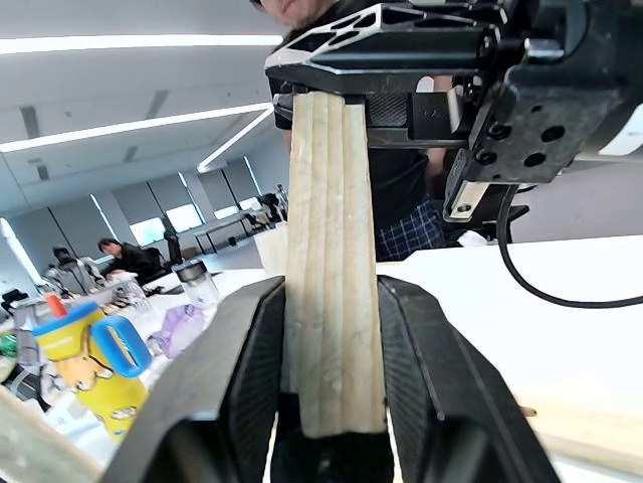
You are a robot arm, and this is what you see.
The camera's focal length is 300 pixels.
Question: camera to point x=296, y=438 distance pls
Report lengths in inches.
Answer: 3.0 in.

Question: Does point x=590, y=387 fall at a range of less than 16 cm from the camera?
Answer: No.

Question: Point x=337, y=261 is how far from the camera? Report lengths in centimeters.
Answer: 9.4 cm.

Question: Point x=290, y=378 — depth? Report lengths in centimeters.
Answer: 8.0 cm.

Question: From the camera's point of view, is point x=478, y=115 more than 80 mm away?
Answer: Yes.

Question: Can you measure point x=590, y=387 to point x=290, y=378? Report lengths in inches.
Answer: 12.7 in.

